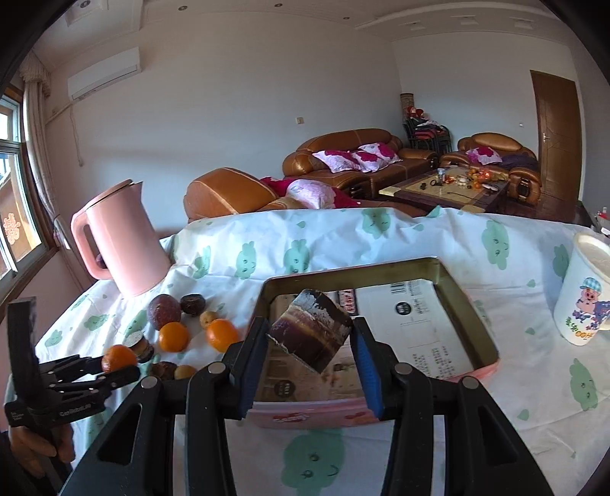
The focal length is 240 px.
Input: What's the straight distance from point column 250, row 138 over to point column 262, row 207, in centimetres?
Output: 159.3 centimetres
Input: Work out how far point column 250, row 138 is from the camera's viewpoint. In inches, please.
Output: 90.3 inches
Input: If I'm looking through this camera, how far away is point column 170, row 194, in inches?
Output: 79.2 inches
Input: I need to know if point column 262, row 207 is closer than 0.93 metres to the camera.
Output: no
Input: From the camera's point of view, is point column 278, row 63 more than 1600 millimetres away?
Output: yes
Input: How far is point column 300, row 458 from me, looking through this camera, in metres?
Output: 0.129 metres
